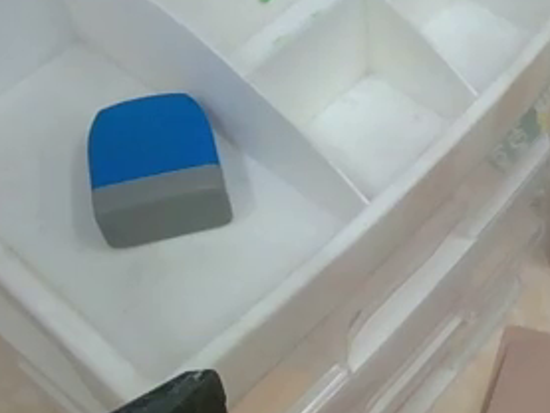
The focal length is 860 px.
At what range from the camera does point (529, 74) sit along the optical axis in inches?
12.62

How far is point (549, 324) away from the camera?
49.7 cm

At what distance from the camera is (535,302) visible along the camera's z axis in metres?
0.508

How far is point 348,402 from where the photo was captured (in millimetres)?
359

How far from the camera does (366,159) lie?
1.072 feet

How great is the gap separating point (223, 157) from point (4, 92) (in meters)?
0.090

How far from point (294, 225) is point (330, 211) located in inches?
0.53

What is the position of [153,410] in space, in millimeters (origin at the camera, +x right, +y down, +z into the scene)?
(-17, 29, 127)

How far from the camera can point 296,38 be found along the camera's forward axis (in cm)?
31.8

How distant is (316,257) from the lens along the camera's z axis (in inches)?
11.07

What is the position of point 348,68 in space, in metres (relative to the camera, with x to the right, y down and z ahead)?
(0.030, -0.053, 0.342)

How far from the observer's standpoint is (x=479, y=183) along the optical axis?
37.2 cm

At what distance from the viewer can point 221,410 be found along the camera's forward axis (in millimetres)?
154

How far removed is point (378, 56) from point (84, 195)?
121 mm

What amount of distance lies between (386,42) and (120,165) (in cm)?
10.9

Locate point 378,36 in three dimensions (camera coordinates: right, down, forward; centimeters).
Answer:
(4.1, -6.5, 33.7)

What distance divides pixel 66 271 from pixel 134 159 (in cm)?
4.4
